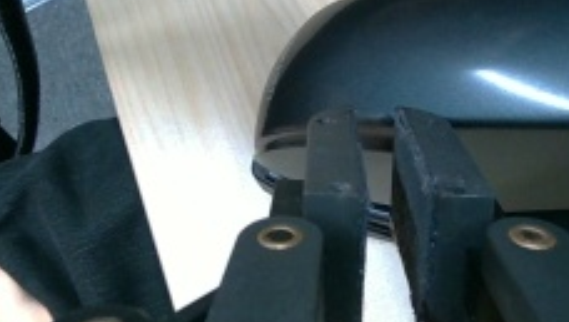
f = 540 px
Input: Relative to the camera, is pixel (150, 91) farther off than pixel (71, 51)? Return a boolean.
Output: False
Input: What is the Euclidean distance between pixel (71, 51) and pixel (420, 28)? Answer in a sentence.
Output: Going straight from pixel (71, 51) to pixel (420, 28) covers 124.7 cm.
Input: Judging from the image, how far is pixel (502, 268) from pixel (350, 295)? Answer in a sentence.
Output: Going straight from pixel (502, 268) to pixel (350, 295) covers 2.3 cm.
Input: How far is pixel (53, 188) away from pixel (233, 210)? Answer in a sentence.
Output: Going straight from pixel (53, 188) to pixel (233, 210) covers 9.4 cm.
Input: Between pixel (420, 28) and pixel (53, 188), which is at greater depth? Answer in a sentence.
Output: Between pixel (420, 28) and pixel (53, 188), the greater distance from the camera belongs to pixel (53, 188).
